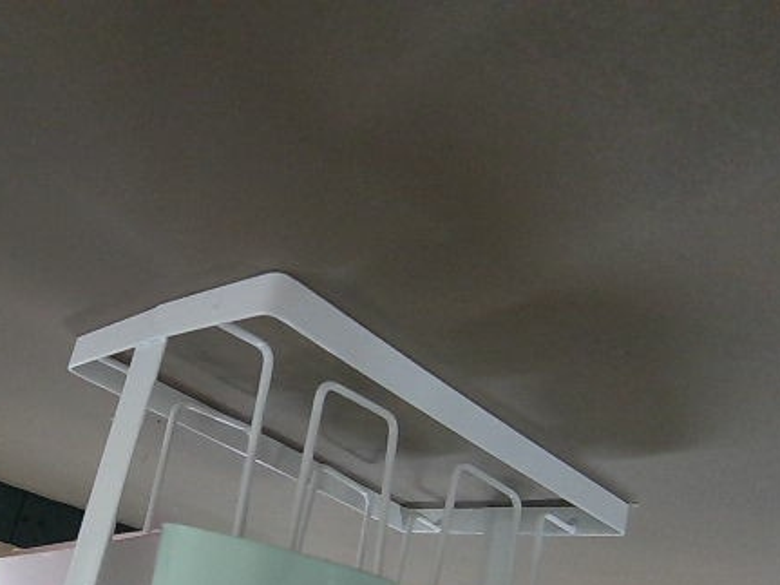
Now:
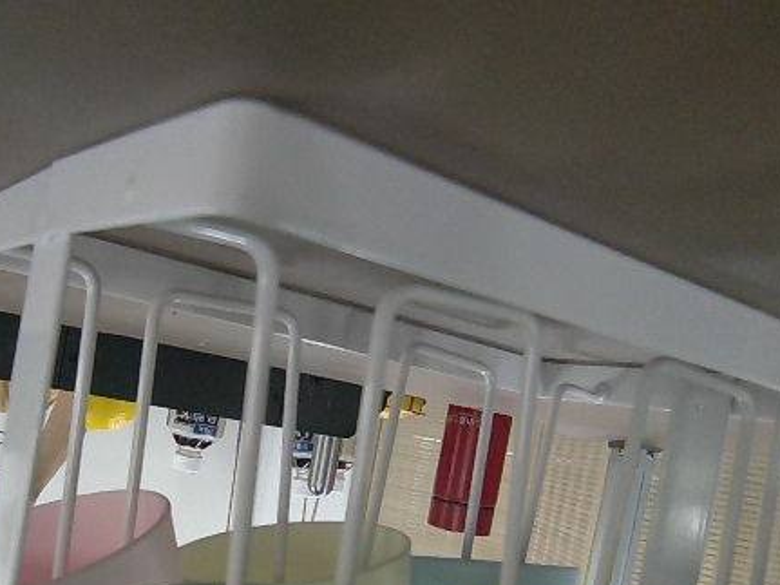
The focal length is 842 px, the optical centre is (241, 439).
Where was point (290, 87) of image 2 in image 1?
[300, 268]
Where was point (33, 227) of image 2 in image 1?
[138, 337]
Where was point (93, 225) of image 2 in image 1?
[186, 329]
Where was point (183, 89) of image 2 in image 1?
[253, 266]
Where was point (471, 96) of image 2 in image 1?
[371, 277]
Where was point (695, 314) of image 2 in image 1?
[475, 413]
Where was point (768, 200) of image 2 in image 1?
[489, 338]
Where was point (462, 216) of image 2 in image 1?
[364, 338]
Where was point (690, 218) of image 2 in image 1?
[462, 350]
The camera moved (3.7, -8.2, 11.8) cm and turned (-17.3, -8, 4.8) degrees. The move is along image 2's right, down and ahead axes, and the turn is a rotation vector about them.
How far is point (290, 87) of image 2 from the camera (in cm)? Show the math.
In image 1: (300, 268)
Lens distortion: small
With the camera's turn undone = (300, 268) rotated by (17.3, 8, -4.8) degrees = (407, -41)
Parallax in y = -41 - 87 = -128 px
Pixels from centre = -41 - 439 = -480 px
Depth = (focal length · move down - pixels from centre · move ahead) / parallax = (842 · (-8.2) - (-480) · 11.8) / (-128) = (-6904.4 - (-5664)) / (-128) = -1240.4 / (-128) = 9.7 cm
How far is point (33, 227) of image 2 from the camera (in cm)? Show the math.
In image 1: (138, 337)
Lens distortion: small
With the camera's turn undone = (138, 337) rotated by (17.3, 8, -4.8) degrees = (233, 67)
Parallax in x = 233 - 33 = 200 px
Pixels from centre = 233 - 241 = -8 px
Depth = (focal length · move right - pixels from centre · move ahead) / parallax = (842 · 3.7 - (-8) · 11.8) / 200 = (3115.4 - (-94.4)) / 200 = 3209.8 / 200 = 16.0 cm
